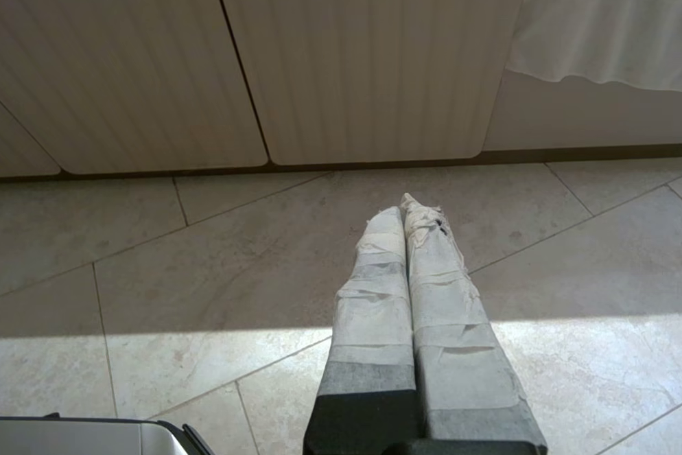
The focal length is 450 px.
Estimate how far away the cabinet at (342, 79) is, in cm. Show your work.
Physical size ≈ 41.7 cm
Opposite edges: (248, 79), (501, 79)
Size in the image = 501 - 248 = 253 px
Depth = focal length · physical size / size in the image = 450 · 41.7 / 253 = 74.2 cm
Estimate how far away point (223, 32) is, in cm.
64.9
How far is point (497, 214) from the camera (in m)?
0.875
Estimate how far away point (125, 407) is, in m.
0.704
